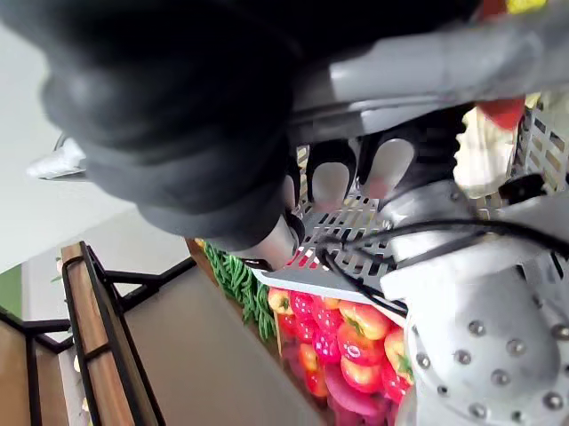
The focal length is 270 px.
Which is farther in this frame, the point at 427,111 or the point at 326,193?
the point at 326,193

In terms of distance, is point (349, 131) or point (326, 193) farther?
point (326, 193)

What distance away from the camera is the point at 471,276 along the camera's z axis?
5.89 inches

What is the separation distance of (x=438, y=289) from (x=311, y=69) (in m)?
0.150

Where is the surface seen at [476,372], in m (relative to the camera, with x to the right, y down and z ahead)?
(0.108, 0.081, 0.145)

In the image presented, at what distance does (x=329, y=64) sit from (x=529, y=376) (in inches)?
7.05

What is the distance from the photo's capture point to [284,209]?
0.098 m

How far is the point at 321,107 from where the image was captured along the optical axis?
0.071 meters

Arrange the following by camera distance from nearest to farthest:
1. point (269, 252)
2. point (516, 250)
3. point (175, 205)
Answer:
point (175, 205)
point (269, 252)
point (516, 250)

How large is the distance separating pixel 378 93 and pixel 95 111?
63 mm

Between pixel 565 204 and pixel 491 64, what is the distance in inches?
5.61

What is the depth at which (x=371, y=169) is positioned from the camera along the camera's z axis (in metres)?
0.109

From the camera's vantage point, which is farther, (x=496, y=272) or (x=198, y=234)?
(x=496, y=272)

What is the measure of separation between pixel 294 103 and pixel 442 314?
0.155 metres

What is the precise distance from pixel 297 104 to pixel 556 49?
5.8 centimetres

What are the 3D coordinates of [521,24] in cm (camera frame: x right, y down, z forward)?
(5.3, -4.4, 5.6)

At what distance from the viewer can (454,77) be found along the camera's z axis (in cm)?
6.1

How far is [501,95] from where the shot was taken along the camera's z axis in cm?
6.5

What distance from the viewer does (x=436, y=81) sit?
0.062 m

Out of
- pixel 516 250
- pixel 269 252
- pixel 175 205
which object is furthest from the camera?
pixel 516 250

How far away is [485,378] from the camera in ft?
0.468

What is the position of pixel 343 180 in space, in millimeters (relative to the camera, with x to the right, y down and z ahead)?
(27, -17, 107)

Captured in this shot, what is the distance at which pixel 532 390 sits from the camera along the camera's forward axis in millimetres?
135
